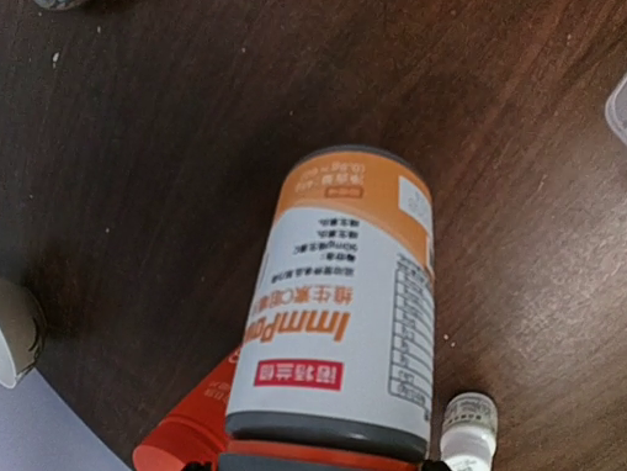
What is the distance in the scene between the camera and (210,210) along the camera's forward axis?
9.44 inches

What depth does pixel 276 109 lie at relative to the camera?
207 millimetres

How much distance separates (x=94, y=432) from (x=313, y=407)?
17.82 inches

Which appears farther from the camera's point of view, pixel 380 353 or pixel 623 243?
pixel 623 243

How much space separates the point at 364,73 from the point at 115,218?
7.80 inches

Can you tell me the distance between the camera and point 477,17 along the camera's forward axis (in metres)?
0.158

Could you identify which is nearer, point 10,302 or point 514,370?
point 514,370

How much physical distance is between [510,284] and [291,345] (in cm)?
14.0

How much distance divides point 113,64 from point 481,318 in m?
0.269

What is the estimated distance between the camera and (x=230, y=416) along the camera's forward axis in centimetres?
8.8

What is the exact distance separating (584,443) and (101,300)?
1.196ft

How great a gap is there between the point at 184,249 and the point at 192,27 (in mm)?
136

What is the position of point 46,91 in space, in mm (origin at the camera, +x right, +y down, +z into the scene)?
(-210, -118, 271)

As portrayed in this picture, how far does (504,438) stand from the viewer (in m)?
0.208

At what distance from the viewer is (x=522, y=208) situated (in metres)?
0.174

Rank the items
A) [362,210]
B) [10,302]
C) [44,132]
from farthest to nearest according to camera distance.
[10,302]
[44,132]
[362,210]

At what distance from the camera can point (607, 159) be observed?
0.152 metres

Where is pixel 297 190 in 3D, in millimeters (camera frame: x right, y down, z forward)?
(-5, -13, 122)

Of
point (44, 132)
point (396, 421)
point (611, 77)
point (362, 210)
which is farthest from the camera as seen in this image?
point (44, 132)

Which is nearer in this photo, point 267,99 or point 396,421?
point 396,421

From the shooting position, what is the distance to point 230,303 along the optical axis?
254 millimetres

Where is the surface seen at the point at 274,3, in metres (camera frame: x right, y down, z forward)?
(-0.020, -0.119, 0.190)

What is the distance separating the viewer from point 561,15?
14.3 centimetres
